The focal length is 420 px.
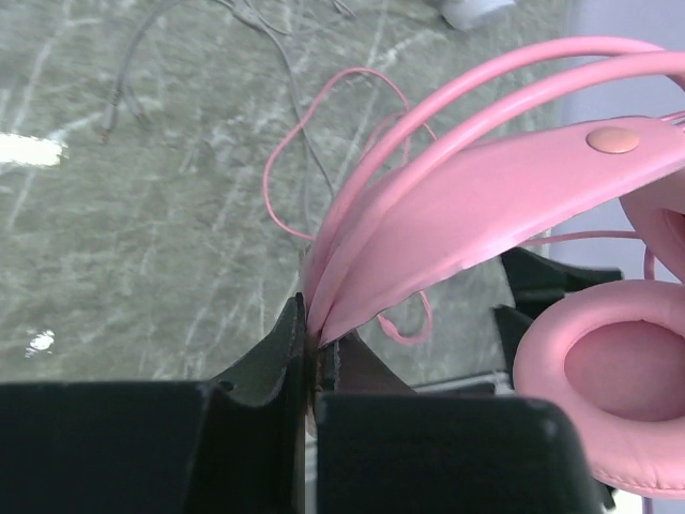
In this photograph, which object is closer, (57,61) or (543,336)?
(543,336)

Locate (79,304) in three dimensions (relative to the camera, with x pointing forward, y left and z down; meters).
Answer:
(0.363, 0.228, 0.039)

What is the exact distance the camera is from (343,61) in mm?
487

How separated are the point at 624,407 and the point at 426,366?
433 millimetres

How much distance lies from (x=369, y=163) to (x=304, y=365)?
0.062m

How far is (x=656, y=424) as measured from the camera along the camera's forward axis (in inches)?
6.56

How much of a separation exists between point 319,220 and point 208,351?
188 mm

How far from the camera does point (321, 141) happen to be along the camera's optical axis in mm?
481

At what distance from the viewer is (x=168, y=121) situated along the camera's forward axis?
390mm

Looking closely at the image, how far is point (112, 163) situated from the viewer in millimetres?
368

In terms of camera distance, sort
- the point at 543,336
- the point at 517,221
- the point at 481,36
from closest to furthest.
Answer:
the point at 517,221 < the point at 543,336 < the point at 481,36

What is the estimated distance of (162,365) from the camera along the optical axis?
0.405 m

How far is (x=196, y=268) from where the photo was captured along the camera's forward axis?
1.362 feet

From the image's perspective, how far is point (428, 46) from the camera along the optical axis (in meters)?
0.557

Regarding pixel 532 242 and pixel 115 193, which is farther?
pixel 532 242

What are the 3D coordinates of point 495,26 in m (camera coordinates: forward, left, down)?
(0.627, -0.233, -0.353)

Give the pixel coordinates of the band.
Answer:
[482, 203]

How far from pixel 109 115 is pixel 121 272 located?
13.9cm
